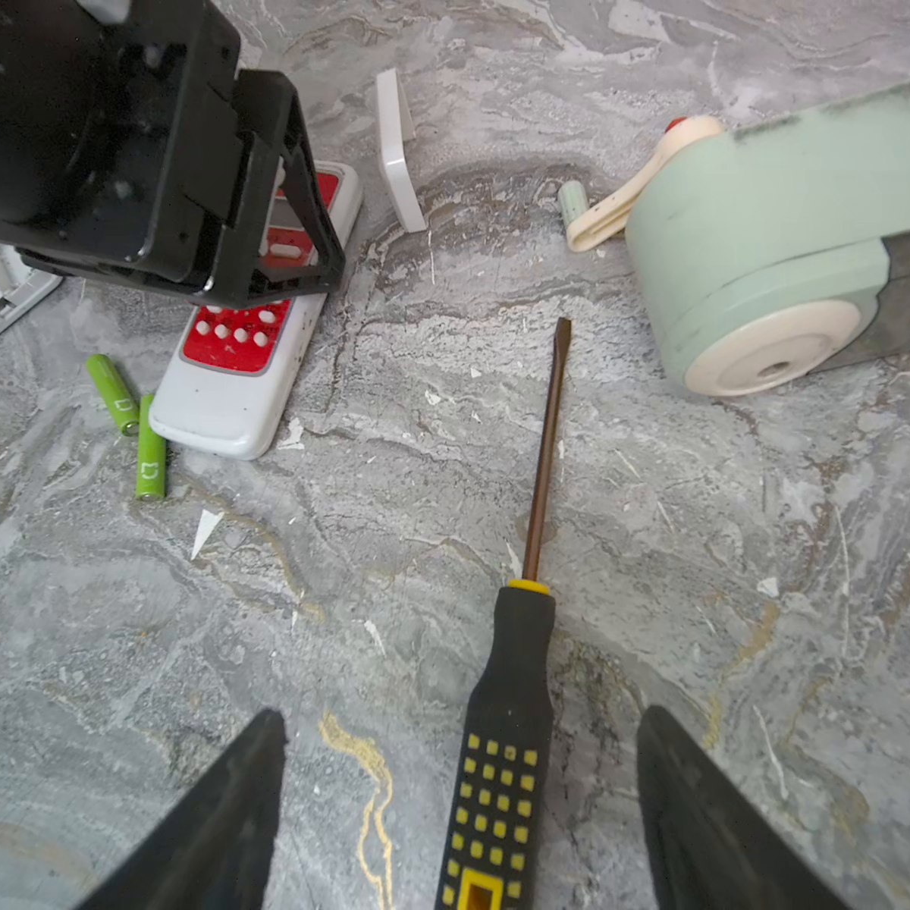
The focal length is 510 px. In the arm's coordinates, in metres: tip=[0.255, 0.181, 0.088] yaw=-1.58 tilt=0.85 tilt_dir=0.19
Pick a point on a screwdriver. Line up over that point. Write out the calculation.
Screwdriver: pixel (519, 655)
Where the gripper would land: (494, 707)
Offset right in the image: about 0.007 m
Offset up in the image: about 0.013 m
Image right, in the arm's axes = (cos(yaw), sin(yaw)) = (cos(-1.58), sin(-1.58)) = (-0.009, -1.000)
Image up, in the arm's axes = (-sin(yaw), cos(yaw)) = (1.000, -0.009)
Move = offset right * image right + offset up * image up = 0.007 * (-0.009, -1.000) + 0.013 * (1.000, -0.009) = (0.013, -0.007) m
Target = tip + move = (0.255, 0.181) + (0.013, -0.007) = (0.268, 0.174) m
Distance to move = sqrt(0.013^2 + (-0.007)^2) = 0.015 m
Lined up before the move (within 0.02 m)? 0.015 < 0.02, so yes
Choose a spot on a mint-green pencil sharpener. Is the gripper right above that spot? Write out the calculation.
Mint-green pencil sharpener: pixel (813, 236)
Where the gripper would land: (494, 707)
Offset right in the image: about 0.093 m
Offset up in the image: about 0.109 m
Image right, in the arm's axes = (cos(yaw), sin(yaw)) = (cos(-1.58), sin(-1.58)) = (-0.009, -1.000)
Image up, in the arm's axes = (-sin(yaw), cos(yaw)) = (1.000, -0.009)
Move = offset right * image right + offset up * image up = 0.093 * (-0.009, -1.000) + 0.109 * (1.000, -0.009) = (0.108, -0.094) m
Target = tip + move = (0.255, 0.181) + (0.108, -0.094) = (0.363, 0.087) m
Distance to move = sqrt(0.108^2 + (-0.094)^2) = 0.143 m
Lined up (within 0.02 m)? 0.143 >= 0.02, so no
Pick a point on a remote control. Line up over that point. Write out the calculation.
Remote control: pixel (238, 378)
Where the gripper would land: (494, 707)
Offset right in the image: about -0.100 m
Offset up in the image: about 0.111 m
Image right, in the arm's axes = (cos(yaw), sin(yaw)) = (cos(-1.58), sin(-1.58)) = (-0.009, -1.000)
Image up, in the arm's axes = (-sin(yaw), cos(yaw)) = (1.000, -0.009)
Move = offset right * image right + offset up * image up = -0.100 * (-0.009, -1.000) + 0.111 * (1.000, -0.009) = (0.112, 0.099) m
Target = tip + move = (0.255, 0.181) + (0.112, 0.099) = (0.367, 0.280) m
Distance to move = sqrt(0.112^2 + 0.099^2) = 0.149 m
Lined up before the move (within 0.02 m)? 0.149 >= 0.02, so no
